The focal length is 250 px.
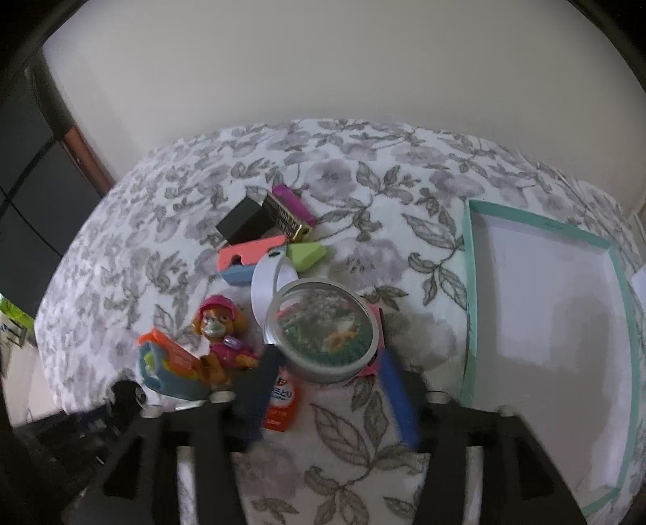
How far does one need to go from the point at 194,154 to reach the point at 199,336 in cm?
43.3

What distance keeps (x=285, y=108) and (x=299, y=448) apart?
1.796 ft

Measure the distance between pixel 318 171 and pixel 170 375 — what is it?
0.921 ft

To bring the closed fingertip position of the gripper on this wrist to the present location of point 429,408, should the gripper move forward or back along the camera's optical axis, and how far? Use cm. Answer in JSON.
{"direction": "back", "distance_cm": 6.0}

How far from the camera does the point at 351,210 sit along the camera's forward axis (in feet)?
0.841

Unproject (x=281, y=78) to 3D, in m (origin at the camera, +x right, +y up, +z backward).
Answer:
(-0.089, 0.399, -0.354)

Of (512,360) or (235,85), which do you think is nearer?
(512,360)

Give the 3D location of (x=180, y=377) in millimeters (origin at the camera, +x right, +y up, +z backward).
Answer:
(-108, -68, -150)

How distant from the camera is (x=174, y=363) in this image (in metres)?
0.151

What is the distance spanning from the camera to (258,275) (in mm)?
179

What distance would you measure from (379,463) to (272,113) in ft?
1.925

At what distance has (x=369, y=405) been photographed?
0.531ft

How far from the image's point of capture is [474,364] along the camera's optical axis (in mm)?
135

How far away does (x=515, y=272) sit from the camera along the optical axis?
0.610 ft

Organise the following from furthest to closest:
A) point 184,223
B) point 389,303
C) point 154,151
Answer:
point 154,151 > point 184,223 > point 389,303

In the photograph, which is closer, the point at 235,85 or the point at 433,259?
the point at 433,259

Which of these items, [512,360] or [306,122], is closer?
[512,360]

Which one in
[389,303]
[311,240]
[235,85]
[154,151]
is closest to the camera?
[389,303]

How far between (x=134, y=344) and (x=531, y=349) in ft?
1.316

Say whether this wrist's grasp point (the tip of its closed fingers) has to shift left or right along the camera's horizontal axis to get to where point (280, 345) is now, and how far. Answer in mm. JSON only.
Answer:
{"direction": "left", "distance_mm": 21}

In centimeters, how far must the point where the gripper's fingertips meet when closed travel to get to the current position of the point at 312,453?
8.8

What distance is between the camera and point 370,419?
6.15 inches

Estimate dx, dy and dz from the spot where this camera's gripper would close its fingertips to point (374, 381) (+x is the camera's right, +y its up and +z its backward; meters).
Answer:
(0.034, -0.034, -0.041)

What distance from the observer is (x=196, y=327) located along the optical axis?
18.8 cm

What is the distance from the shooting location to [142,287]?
25.9 cm

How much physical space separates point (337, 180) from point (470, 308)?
0.687 ft

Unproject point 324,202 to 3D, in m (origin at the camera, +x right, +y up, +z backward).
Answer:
(-0.003, 0.092, -0.269)
